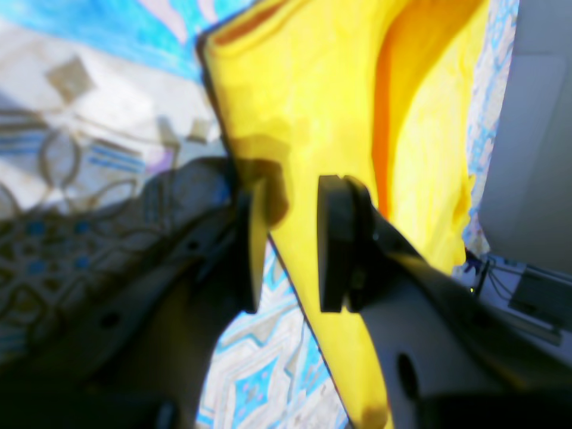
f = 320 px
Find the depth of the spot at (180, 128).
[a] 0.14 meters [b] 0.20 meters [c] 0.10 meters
[c] 0.10 meters
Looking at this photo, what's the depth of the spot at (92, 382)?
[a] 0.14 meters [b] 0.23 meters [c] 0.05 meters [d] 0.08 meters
[c] 0.05 meters
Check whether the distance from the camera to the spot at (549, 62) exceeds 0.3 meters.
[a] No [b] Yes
[b] Yes
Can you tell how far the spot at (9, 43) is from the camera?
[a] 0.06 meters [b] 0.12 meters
[a] 0.06 meters
